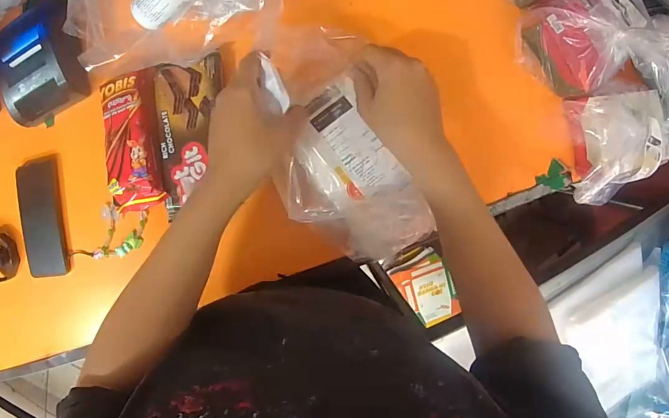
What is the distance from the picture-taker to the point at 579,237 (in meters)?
0.869

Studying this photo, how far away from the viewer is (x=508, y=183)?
1.539 feet

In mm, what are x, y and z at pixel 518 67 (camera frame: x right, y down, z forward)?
(239, -188, 435)

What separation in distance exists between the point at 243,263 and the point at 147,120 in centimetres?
20.8

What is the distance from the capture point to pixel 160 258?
0.290 metres

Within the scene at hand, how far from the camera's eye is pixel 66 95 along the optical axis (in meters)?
0.381

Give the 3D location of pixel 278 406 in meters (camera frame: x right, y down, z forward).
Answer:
(-0.029, 0.104, 0.183)

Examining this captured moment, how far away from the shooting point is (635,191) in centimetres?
80.2

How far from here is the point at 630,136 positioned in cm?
37.0

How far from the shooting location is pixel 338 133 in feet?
1.260

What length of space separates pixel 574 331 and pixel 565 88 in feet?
1.136

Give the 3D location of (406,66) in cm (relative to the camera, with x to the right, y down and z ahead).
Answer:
(6.3, -12.5, 31.5)

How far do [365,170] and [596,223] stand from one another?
33.27 inches

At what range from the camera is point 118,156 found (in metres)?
0.392

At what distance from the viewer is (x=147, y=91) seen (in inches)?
15.93

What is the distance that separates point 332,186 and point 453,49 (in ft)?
0.775
